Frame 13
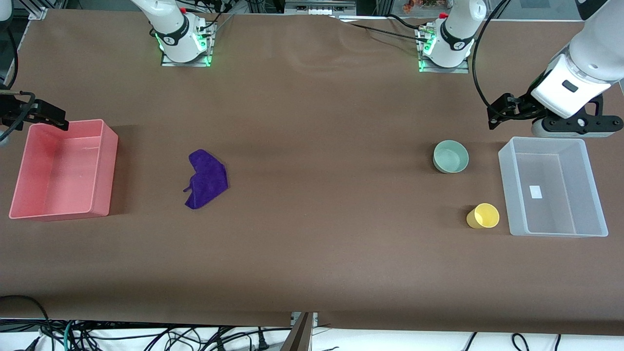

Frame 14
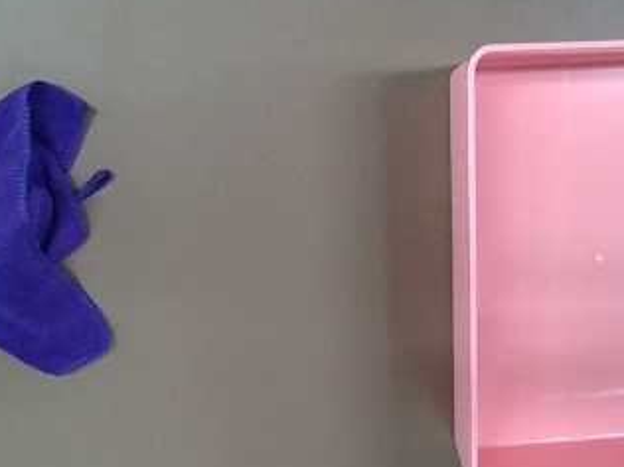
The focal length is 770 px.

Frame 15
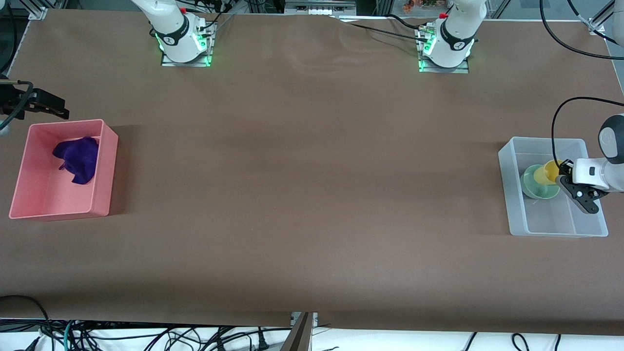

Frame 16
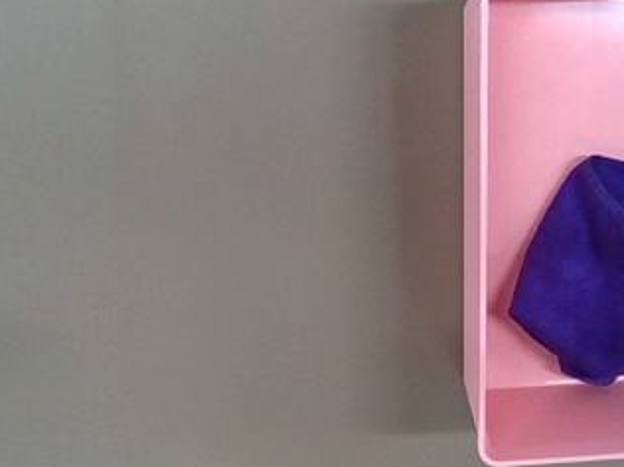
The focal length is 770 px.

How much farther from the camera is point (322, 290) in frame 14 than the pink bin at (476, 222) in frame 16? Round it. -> 8 centimetres
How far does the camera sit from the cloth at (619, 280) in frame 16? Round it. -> 55 centimetres
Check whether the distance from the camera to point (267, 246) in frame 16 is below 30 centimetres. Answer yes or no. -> No
